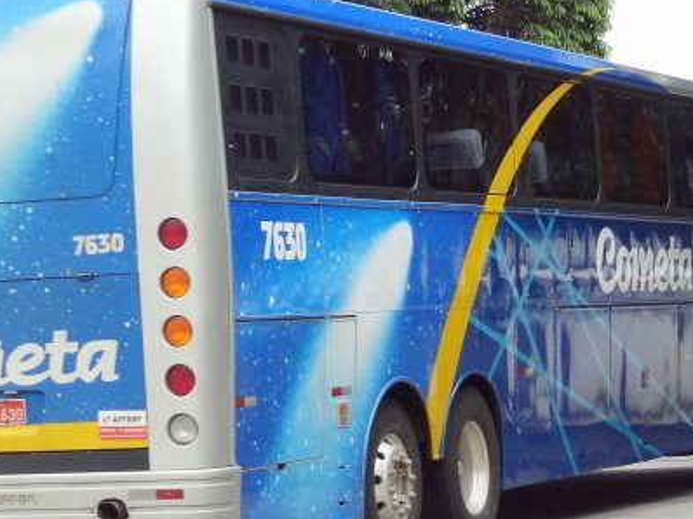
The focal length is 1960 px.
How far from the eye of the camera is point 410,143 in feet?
41.0

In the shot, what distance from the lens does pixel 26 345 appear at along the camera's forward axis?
10153mm

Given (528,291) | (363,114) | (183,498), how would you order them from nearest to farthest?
(183,498) < (363,114) < (528,291)

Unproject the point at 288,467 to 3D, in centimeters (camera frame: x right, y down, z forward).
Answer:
(-31, 112, 1058)

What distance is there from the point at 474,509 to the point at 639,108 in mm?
4811

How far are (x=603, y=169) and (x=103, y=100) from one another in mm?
6484

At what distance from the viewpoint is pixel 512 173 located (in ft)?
46.0

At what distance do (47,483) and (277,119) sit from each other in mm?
2399

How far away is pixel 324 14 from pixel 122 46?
1784mm

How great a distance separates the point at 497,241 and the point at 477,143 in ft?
2.33

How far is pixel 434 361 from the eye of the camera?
1256cm

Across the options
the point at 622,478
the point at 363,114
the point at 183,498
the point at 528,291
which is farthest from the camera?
the point at 622,478

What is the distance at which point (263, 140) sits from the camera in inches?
420

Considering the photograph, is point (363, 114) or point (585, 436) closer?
point (363, 114)

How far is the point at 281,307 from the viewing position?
10662 mm

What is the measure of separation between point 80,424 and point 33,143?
1491 millimetres

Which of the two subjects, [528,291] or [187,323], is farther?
[528,291]

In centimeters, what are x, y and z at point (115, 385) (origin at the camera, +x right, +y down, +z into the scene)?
(-117, 64, 993)

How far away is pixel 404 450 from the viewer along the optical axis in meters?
12.0

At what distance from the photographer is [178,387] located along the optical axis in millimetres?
9824

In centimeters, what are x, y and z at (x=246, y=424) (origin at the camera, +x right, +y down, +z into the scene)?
(-52, 85, 1018)

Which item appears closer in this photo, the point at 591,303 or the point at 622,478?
the point at 591,303

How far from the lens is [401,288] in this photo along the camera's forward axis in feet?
40.1
